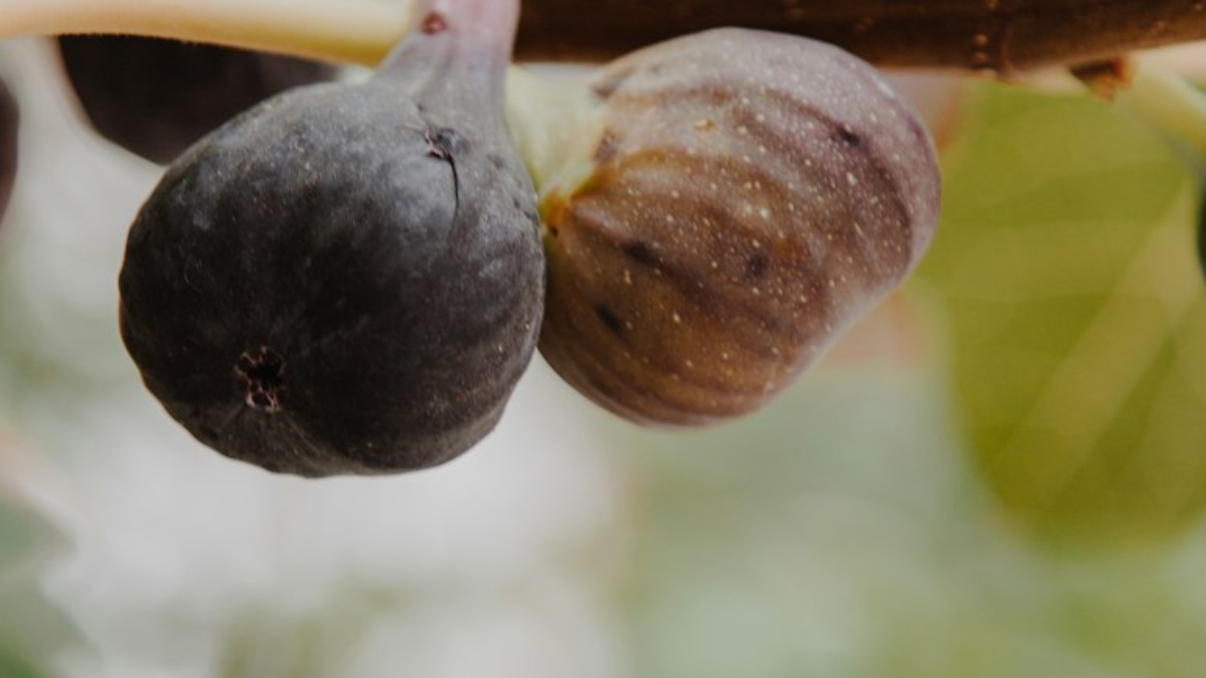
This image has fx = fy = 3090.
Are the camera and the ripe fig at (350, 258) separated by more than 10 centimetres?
yes
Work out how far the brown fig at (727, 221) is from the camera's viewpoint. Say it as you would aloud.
thirty centimetres
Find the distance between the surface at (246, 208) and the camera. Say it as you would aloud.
twenty-nine centimetres
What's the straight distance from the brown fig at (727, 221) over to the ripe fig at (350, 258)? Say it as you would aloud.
four centimetres
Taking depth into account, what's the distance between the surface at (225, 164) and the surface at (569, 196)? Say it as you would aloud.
four centimetres
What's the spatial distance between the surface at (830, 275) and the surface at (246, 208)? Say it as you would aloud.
six centimetres
